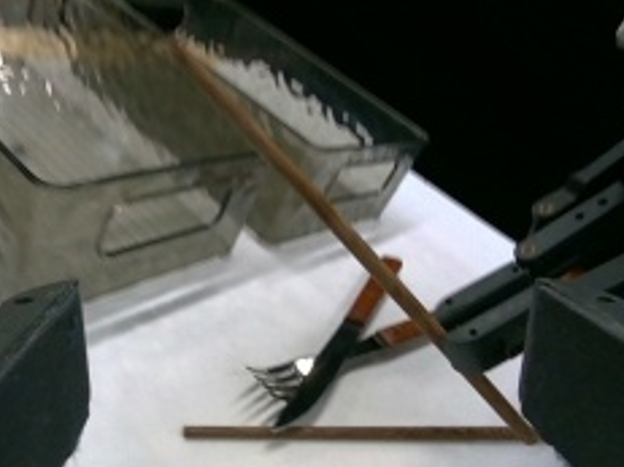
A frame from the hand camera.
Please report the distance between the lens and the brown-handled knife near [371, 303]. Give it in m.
roughly 0.366 m
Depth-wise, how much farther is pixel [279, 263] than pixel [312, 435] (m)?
roughly 0.111 m
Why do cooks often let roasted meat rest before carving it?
Resting helps the meat hold on to its juices when it is cut.
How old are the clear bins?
Can't tell from the photo.
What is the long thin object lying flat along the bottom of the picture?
It is a brown stick, like a chopstick.
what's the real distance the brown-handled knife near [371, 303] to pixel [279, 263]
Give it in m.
roughly 0.064 m
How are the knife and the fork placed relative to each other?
The knife is lying across the top of the fork.
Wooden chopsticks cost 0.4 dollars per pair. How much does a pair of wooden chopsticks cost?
0.4 dollars
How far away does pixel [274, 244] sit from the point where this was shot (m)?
roughly 0.396 m
